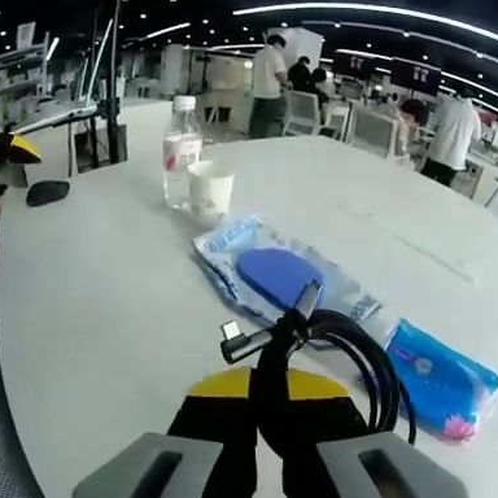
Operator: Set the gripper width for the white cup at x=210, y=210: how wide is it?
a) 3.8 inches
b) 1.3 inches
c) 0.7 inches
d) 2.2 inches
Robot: d
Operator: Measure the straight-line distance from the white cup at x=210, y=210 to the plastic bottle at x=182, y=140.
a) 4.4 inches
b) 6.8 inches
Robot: a
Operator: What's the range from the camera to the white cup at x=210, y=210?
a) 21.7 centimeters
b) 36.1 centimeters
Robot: b
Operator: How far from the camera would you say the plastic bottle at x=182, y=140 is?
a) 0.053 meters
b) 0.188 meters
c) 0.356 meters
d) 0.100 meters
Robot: c
